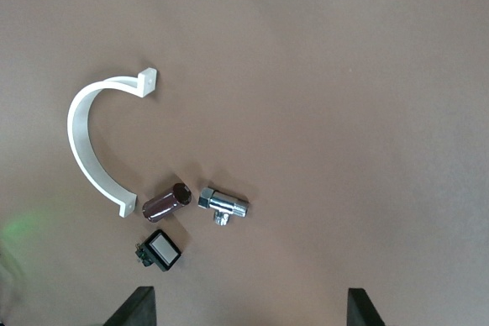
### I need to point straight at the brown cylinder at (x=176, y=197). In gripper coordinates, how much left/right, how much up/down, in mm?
It's 103 mm left and 24 mm up in the gripper's frame.

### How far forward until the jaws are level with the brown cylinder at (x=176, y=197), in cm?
22.8 cm more.

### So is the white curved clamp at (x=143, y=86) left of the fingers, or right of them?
Left.

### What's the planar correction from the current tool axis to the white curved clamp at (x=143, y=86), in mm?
Move 123 mm left and 146 mm up.

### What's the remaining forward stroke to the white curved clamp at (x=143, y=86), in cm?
About 18.4 cm along the axis.

